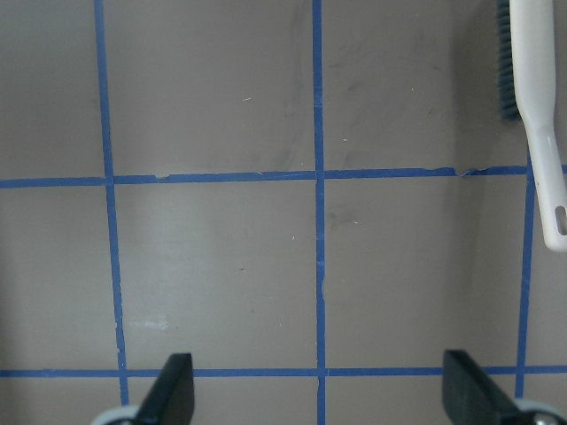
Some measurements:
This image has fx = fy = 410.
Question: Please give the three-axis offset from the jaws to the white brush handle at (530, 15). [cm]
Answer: 21.8 right; 22.1 up; 25.3 forward

